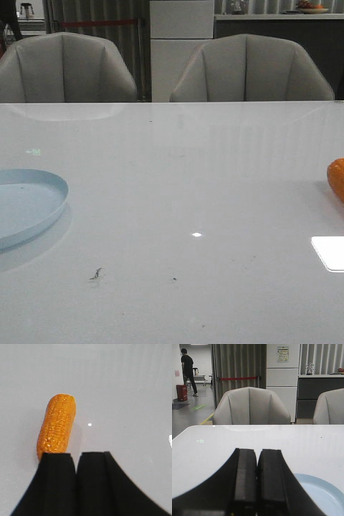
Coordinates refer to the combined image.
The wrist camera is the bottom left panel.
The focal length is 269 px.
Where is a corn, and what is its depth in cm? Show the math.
Location: (56, 424)
Endpoints: (42, 424), (70, 431)
Span in pixels = √((70 − 42)² + (431 − 424)²) = 29 px
Real span ≈ 3.9 cm
Depth = focal length × real span / span in pixels = 269 × 3.9 / 29 = 36.2 cm
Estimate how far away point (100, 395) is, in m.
0.509
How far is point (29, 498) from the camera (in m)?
0.083
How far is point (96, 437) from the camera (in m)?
0.399
